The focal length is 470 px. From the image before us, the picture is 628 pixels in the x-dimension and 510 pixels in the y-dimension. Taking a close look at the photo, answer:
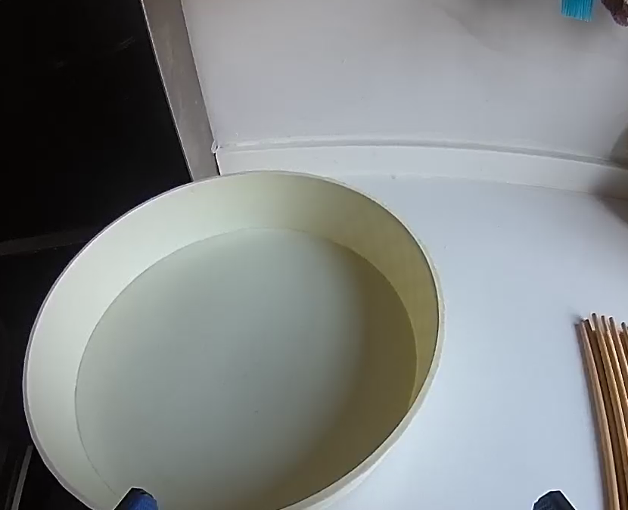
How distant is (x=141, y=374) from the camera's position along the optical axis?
1.067 feet

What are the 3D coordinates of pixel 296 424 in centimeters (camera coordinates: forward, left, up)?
(28.6, 1.2, -10.8)

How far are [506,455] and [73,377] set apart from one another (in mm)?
332

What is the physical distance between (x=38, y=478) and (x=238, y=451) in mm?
183

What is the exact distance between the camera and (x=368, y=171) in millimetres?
510

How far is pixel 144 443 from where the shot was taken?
11.18 inches

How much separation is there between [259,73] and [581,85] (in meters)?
0.328

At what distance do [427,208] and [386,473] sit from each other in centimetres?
27.7

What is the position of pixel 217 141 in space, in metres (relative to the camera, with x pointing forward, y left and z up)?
(0.513, 0.109, 0.131)

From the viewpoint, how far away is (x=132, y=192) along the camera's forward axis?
45.8 centimetres

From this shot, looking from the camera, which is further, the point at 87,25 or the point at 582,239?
the point at 582,239

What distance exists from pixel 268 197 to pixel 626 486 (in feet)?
1.201

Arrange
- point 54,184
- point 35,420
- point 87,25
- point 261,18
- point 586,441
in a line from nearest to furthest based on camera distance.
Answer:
1. point 35,420
2. point 586,441
3. point 87,25
4. point 261,18
5. point 54,184

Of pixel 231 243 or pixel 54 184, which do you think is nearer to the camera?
pixel 231 243

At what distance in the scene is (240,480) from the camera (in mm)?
261

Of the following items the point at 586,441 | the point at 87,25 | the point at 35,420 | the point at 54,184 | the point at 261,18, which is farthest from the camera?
the point at 54,184

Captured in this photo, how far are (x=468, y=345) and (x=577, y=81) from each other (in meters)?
0.307

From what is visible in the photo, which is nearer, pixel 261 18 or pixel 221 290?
pixel 221 290

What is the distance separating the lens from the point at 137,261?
15.58 inches

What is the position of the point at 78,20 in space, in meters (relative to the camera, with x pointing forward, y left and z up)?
(0.327, 0.199, 0.212)

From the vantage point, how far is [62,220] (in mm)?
485

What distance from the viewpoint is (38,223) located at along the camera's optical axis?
0.487 m

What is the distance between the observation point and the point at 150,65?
0.363 m
